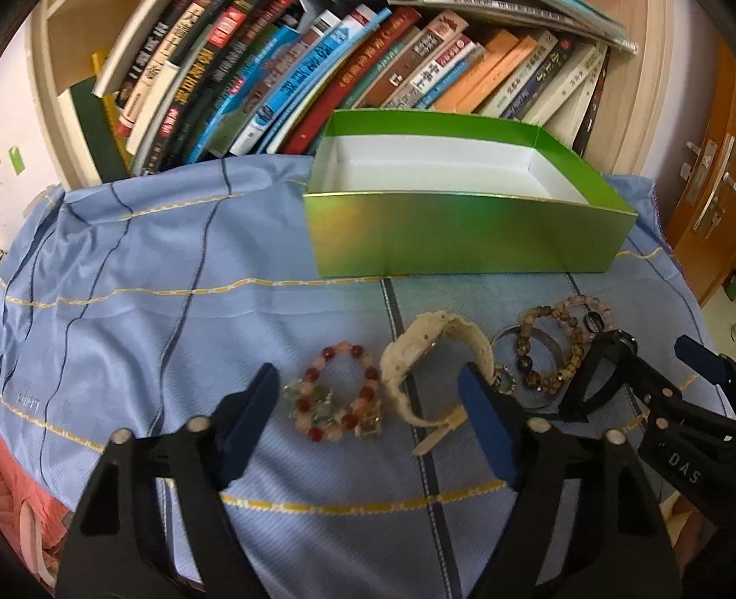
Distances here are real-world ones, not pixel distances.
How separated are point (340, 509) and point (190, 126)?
0.396m

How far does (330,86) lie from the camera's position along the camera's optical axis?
26.4 centimetres

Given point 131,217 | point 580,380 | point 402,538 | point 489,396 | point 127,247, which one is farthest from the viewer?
point 131,217

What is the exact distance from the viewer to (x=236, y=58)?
203mm

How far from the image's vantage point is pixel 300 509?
4.67 inches

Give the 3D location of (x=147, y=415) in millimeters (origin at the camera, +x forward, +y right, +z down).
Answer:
(141, -145, 78)

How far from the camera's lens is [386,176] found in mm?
318

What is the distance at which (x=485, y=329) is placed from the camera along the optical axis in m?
0.188

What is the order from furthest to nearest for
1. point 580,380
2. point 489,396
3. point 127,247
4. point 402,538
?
1. point 127,247
2. point 580,380
3. point 402,538
4. point 489,396

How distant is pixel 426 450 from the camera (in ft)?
0.457

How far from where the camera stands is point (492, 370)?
0.151m

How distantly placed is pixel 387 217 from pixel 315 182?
6.1 cm

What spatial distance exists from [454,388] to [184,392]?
0.562ft

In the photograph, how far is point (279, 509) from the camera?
117mm

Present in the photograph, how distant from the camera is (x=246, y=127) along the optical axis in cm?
29.9

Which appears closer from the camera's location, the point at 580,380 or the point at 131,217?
the point at 580,380

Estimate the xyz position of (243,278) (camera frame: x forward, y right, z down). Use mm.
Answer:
(221, -101, -17)

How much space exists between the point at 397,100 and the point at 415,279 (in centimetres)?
22.8

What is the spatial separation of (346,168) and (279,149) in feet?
0.296

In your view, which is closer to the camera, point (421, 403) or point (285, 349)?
point (421, 403)

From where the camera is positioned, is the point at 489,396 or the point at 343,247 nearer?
the point at 489,396

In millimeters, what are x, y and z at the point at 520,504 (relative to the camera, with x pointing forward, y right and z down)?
(45, 33, 45)

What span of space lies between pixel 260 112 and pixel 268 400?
34.0 centimetres
